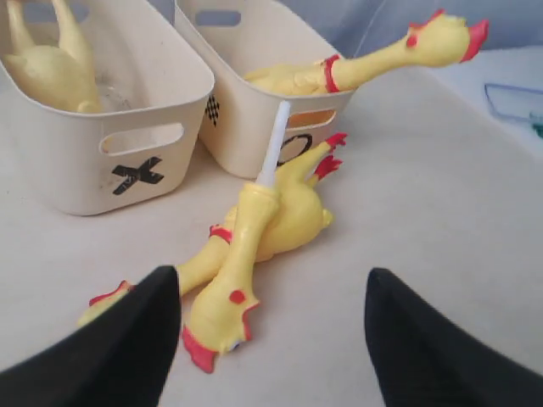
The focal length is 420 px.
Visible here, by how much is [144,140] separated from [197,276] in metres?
0.18

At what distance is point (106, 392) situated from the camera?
0.07 metres

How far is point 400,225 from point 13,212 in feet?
1.52

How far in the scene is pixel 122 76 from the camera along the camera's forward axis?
58.3 centimetres

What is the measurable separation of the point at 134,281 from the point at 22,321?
96mm

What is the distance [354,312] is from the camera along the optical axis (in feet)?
1.49

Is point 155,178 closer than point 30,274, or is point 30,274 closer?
point 30,274

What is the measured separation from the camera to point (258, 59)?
2.240ft

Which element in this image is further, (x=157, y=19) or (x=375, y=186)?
(x=375, y=186)

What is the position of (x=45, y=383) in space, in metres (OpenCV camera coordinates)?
(-0.034, 0.030, 0.064)

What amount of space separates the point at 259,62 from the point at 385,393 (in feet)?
2.08

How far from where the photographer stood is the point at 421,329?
0.08 m

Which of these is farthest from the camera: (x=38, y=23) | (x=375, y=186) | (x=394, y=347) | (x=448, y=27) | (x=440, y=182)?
(x=440, y=182)

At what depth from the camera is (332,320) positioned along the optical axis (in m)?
0.44

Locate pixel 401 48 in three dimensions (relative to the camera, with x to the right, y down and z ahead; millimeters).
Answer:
(142, -148, 459)

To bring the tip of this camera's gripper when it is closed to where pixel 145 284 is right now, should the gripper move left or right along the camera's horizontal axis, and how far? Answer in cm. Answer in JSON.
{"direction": "left", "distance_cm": 3.2}

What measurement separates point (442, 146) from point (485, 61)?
44.1 centimetres

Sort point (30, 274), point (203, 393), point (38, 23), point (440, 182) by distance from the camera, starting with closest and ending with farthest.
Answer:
point (203, 393) < point (30, 274) < point (38, 23) < point (440, 182)

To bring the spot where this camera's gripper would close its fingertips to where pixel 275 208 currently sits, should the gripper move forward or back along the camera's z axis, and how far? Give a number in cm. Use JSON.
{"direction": "forward", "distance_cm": 28.4}

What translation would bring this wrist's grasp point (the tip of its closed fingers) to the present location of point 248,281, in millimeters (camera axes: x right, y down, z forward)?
(-22, 56, 259)

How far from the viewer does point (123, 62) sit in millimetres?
572

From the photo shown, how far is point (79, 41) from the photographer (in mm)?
447

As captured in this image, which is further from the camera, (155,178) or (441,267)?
(441,267)

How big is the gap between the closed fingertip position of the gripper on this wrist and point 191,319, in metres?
0.27

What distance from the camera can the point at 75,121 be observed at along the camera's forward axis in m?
0.34

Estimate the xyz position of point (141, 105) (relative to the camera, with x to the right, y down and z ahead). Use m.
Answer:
(-0.177, -0.108, 0.571)
